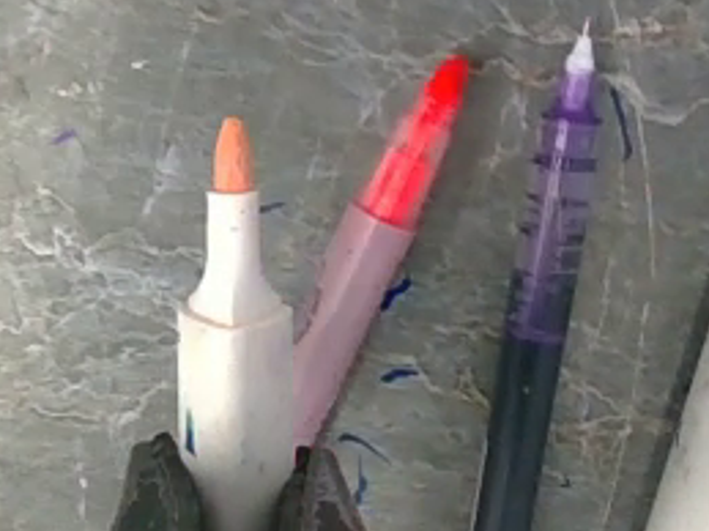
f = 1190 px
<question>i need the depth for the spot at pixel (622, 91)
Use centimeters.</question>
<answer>around 18.1 centimeters</answer>
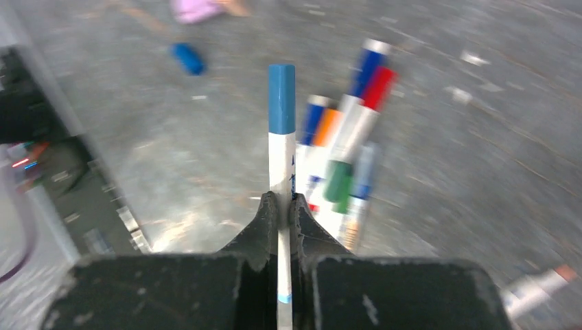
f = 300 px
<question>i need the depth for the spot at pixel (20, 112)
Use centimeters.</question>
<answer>around 34.0 centimeters</answer>
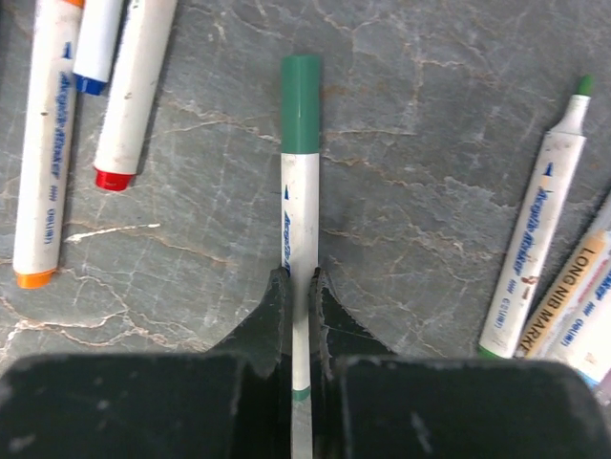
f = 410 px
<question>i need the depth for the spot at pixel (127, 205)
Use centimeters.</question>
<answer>around 14.5 centimeters</answer>
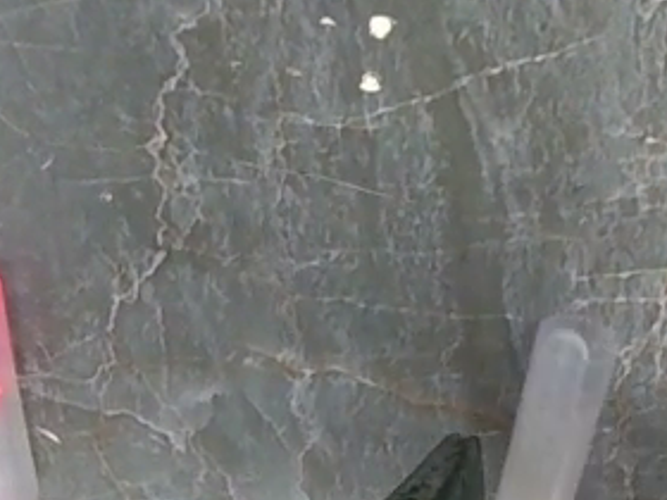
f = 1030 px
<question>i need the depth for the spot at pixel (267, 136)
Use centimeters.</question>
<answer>around 14.1 centimeters</answer>
